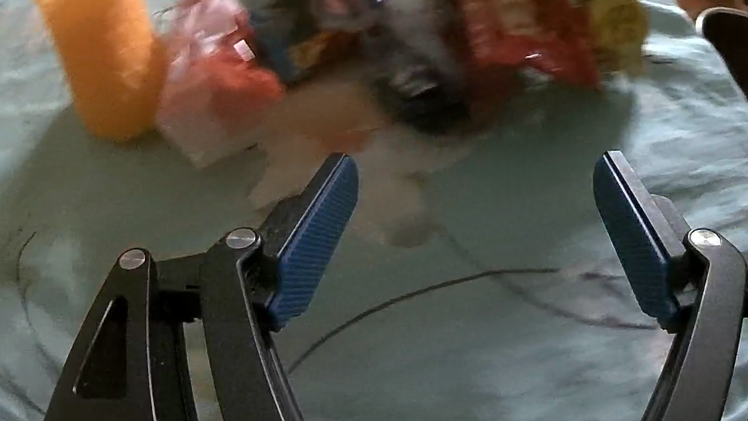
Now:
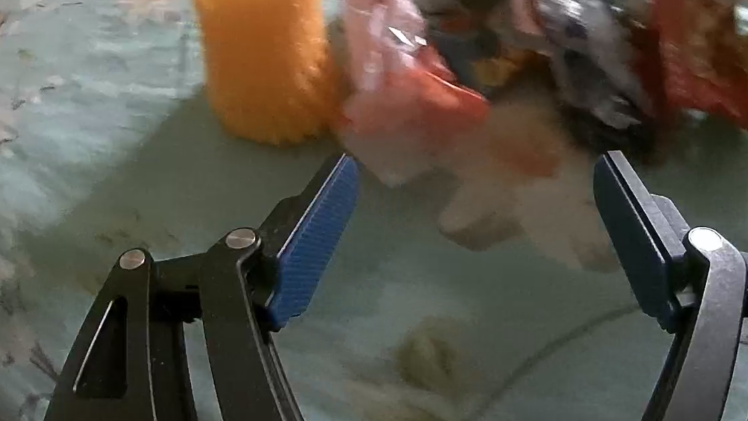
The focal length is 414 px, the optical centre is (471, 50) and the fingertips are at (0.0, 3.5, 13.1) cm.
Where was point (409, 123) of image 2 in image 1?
[207, 108]
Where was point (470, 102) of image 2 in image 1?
[262, 84]
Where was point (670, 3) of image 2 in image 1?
out of view
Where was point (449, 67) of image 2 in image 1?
[256, 53]
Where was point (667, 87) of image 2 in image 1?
[473, 49]
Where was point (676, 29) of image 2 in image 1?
out of view
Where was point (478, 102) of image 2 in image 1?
[270, 83]
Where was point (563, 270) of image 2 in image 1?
[366, 243]
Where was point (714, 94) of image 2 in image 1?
[527, 50]
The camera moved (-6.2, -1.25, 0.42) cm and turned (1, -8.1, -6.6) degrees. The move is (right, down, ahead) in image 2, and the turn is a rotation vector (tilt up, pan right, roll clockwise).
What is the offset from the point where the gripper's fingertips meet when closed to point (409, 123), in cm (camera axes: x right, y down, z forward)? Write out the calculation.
In image 1: (207, 108)
Lens distortion: too large to triangulate
Depth ≈ 14.3 cm
Right of the camera = (x - centre x) * depth / focal length = (409 - 471) * 14.3 / 414 = -2.1 cm
Down from the camera = (y - centre y) * depth / focal length = (123 - 50) * 14.3 / 414 = 2.5 cm
From the fingertips = (right, down, depth) - fingertips = (-2.1, 2.5, 14.3) - (0.0, 3.5, 13.1) = (-2.1, -1.0, 1.2) cm
Between the fingers? maybe
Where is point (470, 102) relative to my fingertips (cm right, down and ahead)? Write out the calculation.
In image 1: (262, 84)
Lens distortion: too large to triangulate
Depth ≈ 15.0 cm
Right of the camera = (x - centre x) * depth / focal length = (470 - 471) * 15.0 / 414 = 0.0 cm
Down from the camera = (y - centre y) * depth / focal length = (102 - 50) * 15.0 / 414 = 1.9 cm
From the fingertips = (right, down, depth) - fingertips = (0.0, 1.9, 15.0) - (0.0, 3.5, 13.1) = (0.0, -1.6, 1.9) cm
Between the fingers? no
